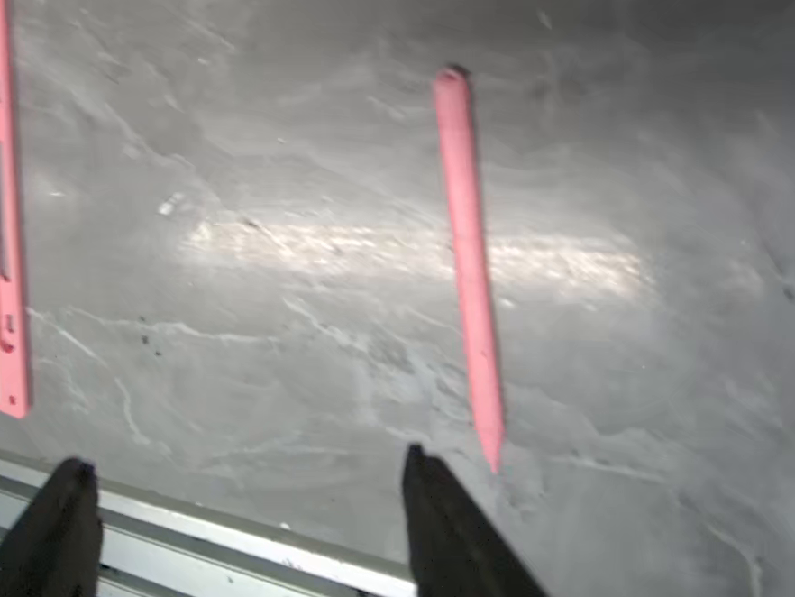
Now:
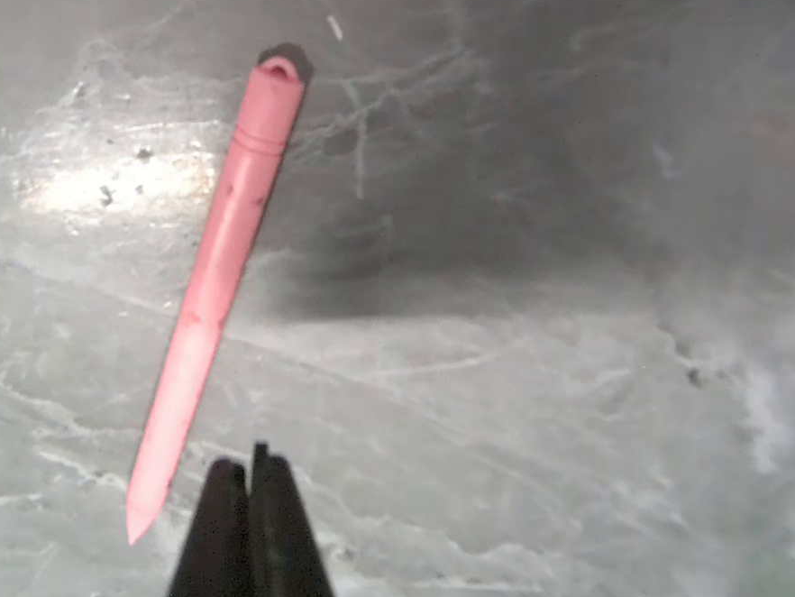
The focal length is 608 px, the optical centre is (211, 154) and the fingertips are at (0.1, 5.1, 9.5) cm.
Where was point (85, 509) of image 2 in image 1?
[307, 355]
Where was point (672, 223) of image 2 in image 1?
[769, 167]
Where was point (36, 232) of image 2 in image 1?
[326, 136]
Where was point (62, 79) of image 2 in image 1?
[367, 40]
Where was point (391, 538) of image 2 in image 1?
[538, 411]
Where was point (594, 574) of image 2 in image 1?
[706, 470]
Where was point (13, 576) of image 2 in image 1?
[240, 408]
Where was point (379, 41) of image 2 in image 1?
[570, 29]
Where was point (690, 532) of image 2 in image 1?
[790, 439]
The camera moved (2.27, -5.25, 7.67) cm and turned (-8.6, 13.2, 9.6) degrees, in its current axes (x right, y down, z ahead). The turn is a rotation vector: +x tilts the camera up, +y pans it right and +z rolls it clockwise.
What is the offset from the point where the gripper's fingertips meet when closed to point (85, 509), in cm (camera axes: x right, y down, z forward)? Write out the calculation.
Same point in image 1: (307, 355)
Lens distortion: small
Without the rotation = (307, 355) rotated by (8.6, -13.2, -9.6) degrees = (189, 250)
Disparity in y = 250 − 509 = -259 px
Pixels from centre = 250 − 154 = 96 px
Depth = (focal length × move down − pixels from centre × move ahead) ÷ disparity = (608 × (-5.25) − 96 × 7.67) ÷ (-259) = (-3192 − 736.32) ÷ (-259) = -3928.32 ÷ (-259) = 15.2 cm
Right of the camera ≈ -3.2 cm
Down from the camera ≈ 8.3 cm
Offset = (right, down, depth) − fingertips = (-3.2, 8.3, 15.2) − (0.1, 5.1, 9.5) = (-3.3, 3.2, 5.7) cm
Is that point where the fingertips would close? no
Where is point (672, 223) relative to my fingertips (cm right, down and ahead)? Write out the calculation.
Same point in image 1: (769, 167)
Lens distortion: small
Without the rotation = (769, 167) rotated by (8.6, -13.2, -9.6) degrees = (548, 10)
Disparity in y = 10 − 223 = -213 px
Pixels from centre = 10 − 154 = -144 px
Depth = (focal length × move down − pixels from centre × move ahead) ÷ disparity = (608 × (-5.25) − (-144) × 7.67) ÷ (-213) = (-3192 − (-1104.48)) ÷ (-213) = -2087.52 ÷ (-213) = 9.8 cm
Right of the camera = (x − centre x) × depth ÷ focal length = (672 − 211) × 9.8 ÷ 608 = 7.4 cm
Down from the camera = (y − centre y) × depth ÷ focal length = (223 − 154) × 9.8 ÷ 608 = 1.1 cm
Offset = (right, down, depth) − fingertips = (7.4, 1.1, 9.8) − (0.1, 5.1, 9.5) = (7.3, -4.0, 0.3) cm
Is that point where the fingertips would close? no
